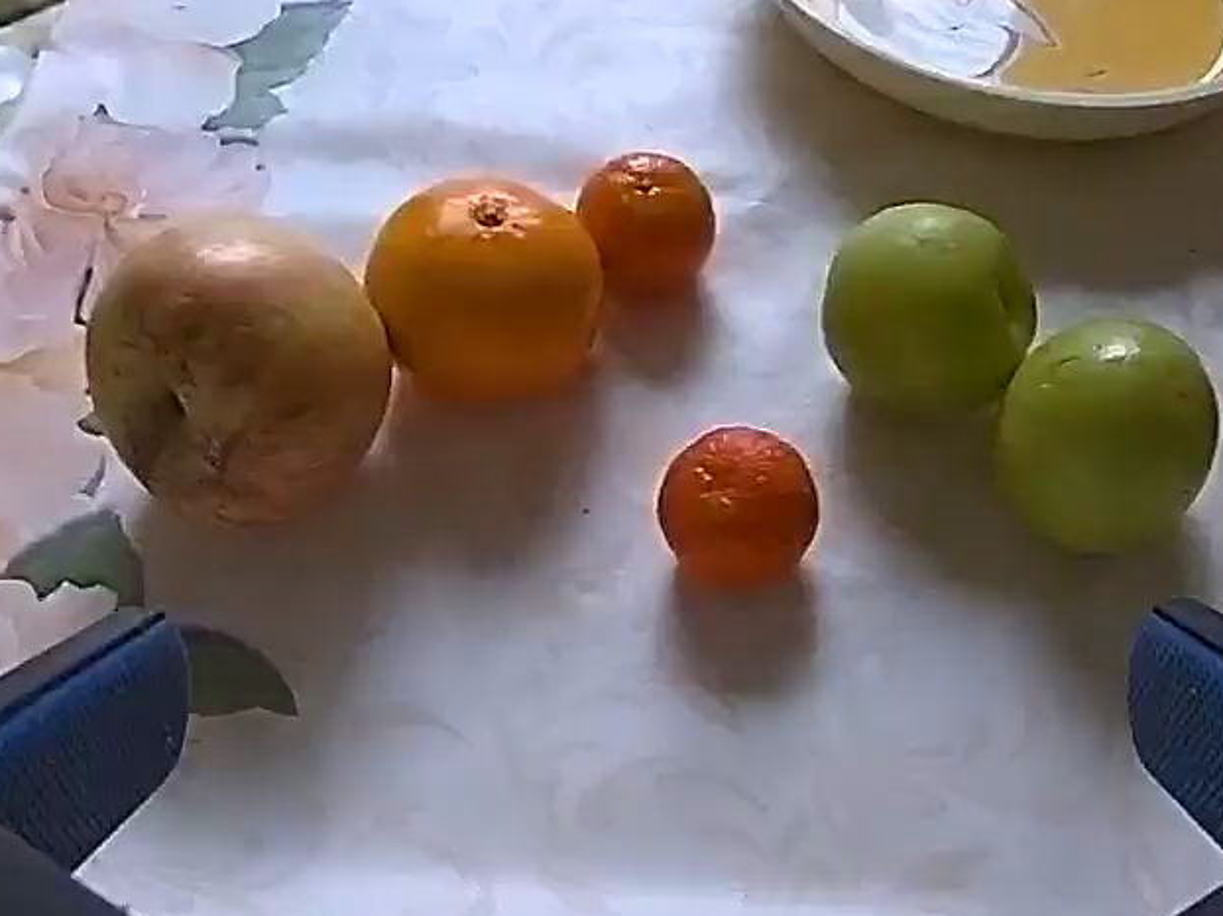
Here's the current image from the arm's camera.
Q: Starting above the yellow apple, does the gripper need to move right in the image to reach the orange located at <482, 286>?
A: yes
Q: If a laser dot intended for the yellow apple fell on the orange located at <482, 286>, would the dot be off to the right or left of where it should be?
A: right
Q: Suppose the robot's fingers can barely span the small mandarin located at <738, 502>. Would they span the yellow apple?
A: no
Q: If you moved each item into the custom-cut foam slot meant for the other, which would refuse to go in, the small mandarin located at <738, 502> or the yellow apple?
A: the yellow apple
